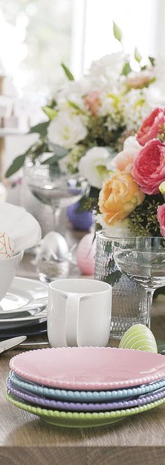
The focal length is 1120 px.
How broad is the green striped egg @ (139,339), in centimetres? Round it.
4 centimetres.
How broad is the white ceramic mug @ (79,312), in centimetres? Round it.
8 centimetres.
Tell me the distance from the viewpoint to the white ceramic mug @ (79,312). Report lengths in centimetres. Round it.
139 centimetres.
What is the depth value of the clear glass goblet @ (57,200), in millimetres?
2121 millimetres.
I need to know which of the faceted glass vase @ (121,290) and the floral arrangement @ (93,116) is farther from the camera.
The floral arrangement.
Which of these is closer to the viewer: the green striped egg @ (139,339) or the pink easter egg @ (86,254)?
The green striped egg.
